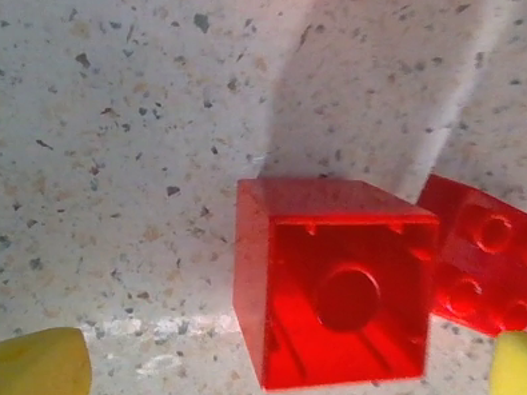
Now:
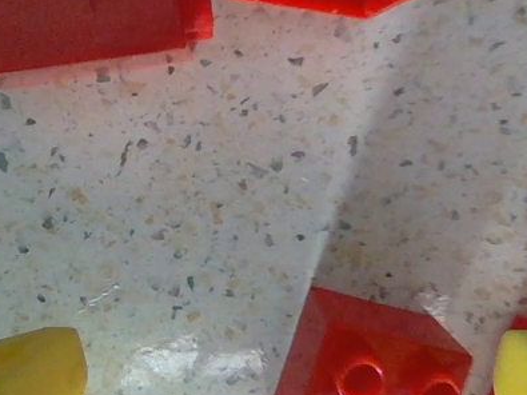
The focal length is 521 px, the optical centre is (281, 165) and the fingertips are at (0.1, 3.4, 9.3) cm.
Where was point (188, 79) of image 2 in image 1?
out of view
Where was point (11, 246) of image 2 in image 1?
[198, 99]
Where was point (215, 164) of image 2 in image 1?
[374, 57]
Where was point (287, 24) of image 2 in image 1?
out of view
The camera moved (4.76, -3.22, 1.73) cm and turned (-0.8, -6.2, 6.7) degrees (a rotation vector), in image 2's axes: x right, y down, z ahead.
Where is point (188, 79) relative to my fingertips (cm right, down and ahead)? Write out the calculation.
In image 1: out of view, so can't triangulate
Depth by eye ≈ 10.6 cm
Right of the camera = (x - centre x) × depth / focal length = (188 - 281) × 10.6 / 521 = -1.9 cm
Down from the camera = (y - centre y) × depth / focal length = (79 - 165) × 10.6 / 521 = -1.7 cm
From the fingertips = (right, down, depth) - fingertips = (-1.9, -1.7, 10.6) - (0.1, 3.4, 9.3) = (-2.0, -5.1, 1.3) cm
Between the fingers? no
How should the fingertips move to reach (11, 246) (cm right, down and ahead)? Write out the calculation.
In image 1: (198, 99)
Lens distortion: small
Corrected for the turn = (198, 99) rotated by (0.8, 6.2, -6.7) degrees = (247, 99)
Disparity in x = 247 - 11 = 236 px
Pixels from centre = 247 - 281 = -34 px
Depth = (focal length × move right - pixels from centre × move ahead) / disparity = (521 × 4.76 - (-34) × 1.73) / 236 = (2479.96 - (-58.82)) / 236 = 2538.78 / 236 = 10.8 cm
Right of the camera = (x - centre x) × depth / focal length = (11 - 281) × 10.8 / 521 = -5.6 cm
Down from the camera = (y - centre y) × depth / focal length = (246 - 165) × 10.8 / 521 = 1.7 cm
From the fingertips = (right, down, depth) - fingertips = (-5.6, 1.7, 10.8) - (0.1, 3.4, 9.3) = (-5.7, -1.7, 1.5) cm
Between the fingers? no
